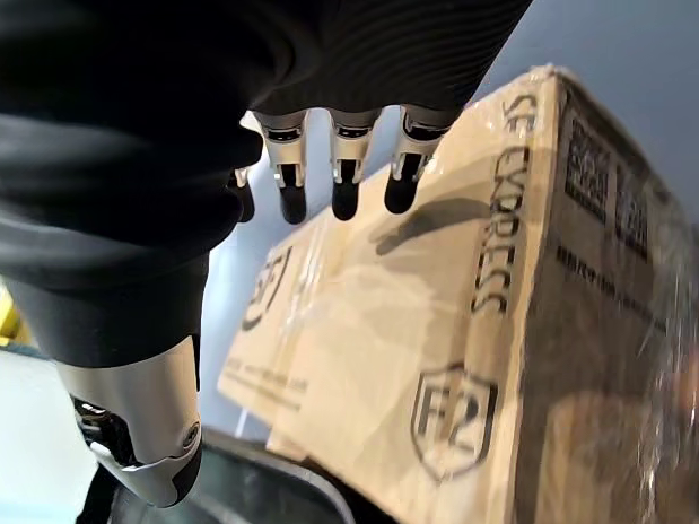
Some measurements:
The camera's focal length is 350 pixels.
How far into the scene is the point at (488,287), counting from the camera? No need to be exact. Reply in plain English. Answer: I'd estimate 140 millimetres.
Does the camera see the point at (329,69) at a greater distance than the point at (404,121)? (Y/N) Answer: N
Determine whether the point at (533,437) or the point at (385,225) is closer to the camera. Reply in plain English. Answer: The closer one is the point at (533,437).
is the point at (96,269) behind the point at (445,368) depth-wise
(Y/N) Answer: N
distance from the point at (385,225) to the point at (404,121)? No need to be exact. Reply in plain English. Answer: Close to 90 millimetres.
